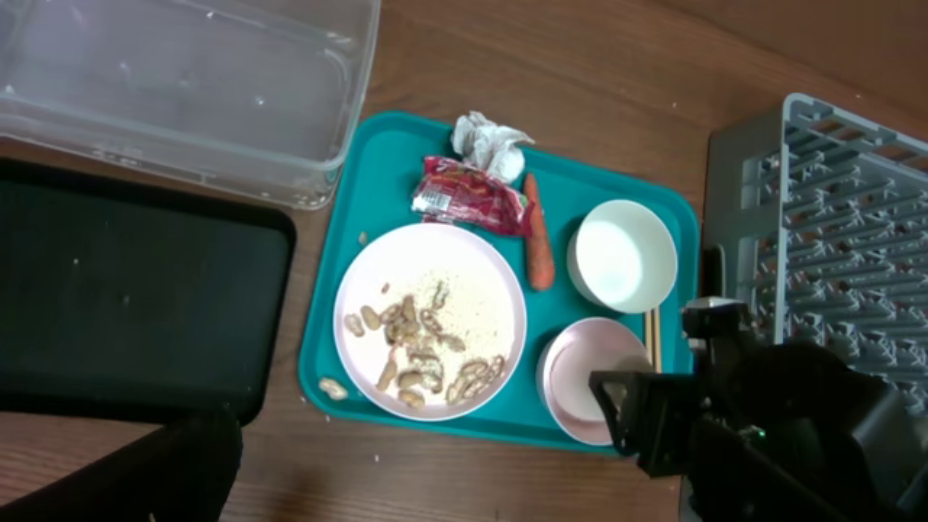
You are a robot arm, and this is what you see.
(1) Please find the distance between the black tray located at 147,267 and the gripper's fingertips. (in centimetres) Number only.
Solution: 42.1
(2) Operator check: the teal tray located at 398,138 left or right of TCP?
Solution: left
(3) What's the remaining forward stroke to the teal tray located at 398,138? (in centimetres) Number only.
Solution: 42.7
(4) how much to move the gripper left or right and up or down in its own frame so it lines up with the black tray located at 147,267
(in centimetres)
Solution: left by 28.0 / down by 11.2
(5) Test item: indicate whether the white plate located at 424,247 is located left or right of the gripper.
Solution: left
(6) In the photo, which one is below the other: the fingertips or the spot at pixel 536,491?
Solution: The spot at pixel 536,491.
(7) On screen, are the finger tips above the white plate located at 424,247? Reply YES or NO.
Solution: NO.
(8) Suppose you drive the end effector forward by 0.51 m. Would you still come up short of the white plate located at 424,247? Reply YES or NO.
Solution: NO.
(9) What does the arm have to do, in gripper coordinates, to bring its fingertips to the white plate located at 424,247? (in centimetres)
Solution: left by 4.2 / down by 11.9 / forward by 35.3
